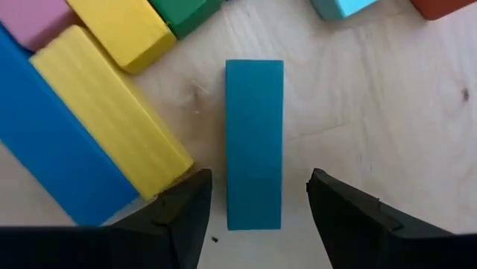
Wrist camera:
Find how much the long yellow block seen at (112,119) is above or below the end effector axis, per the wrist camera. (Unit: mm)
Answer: Up: 28 millimetres
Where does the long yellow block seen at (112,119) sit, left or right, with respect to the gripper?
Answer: Left
